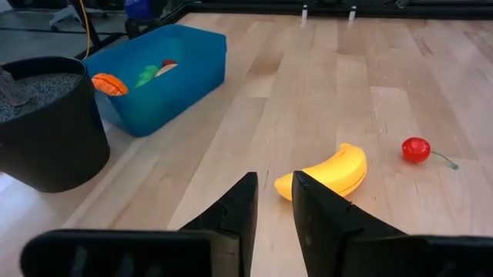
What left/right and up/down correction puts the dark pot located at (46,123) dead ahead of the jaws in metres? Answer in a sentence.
Centering the claw on the dark pot means moving it 0.171m to the left and 0.001m up.
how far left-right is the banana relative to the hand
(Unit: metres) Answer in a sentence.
I need to move sideways to line up with the banana, and the move is 0.057m to the right.
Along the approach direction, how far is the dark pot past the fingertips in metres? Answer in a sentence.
To be level with the dark pot, the gripper must still advance 0.092m.
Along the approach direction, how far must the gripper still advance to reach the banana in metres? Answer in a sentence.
The banana lies ahead of the gripper tips, along the gripper axis, by 0.094m.
